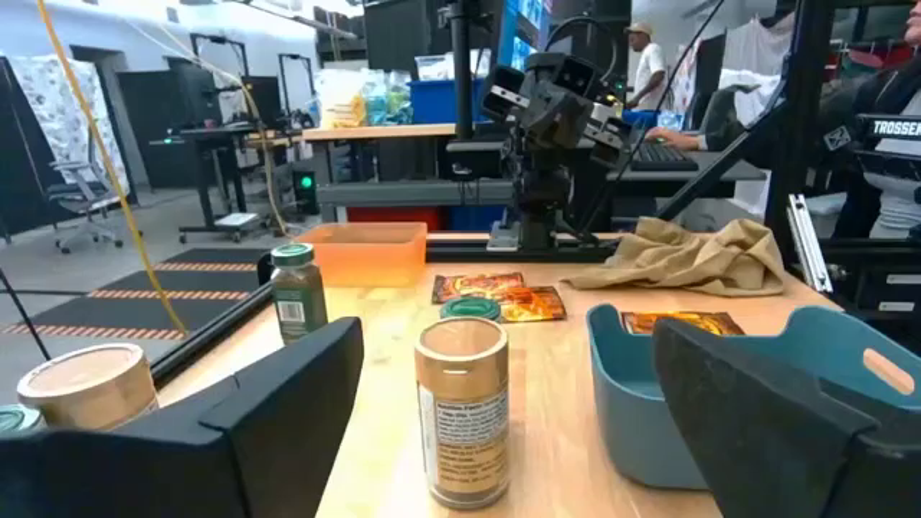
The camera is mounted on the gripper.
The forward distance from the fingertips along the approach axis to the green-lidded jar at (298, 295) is 35.9 cm.
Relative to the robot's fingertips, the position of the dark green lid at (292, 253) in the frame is higher.
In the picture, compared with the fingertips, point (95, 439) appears lower.
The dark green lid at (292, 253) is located 42.7 cm from the end effector's fingertips.
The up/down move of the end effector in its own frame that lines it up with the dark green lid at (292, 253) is 10.3 cm down.
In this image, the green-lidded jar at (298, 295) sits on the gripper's left.
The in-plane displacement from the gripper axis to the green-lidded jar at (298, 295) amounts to 18.8 cm to the left and 14.7 cm down.
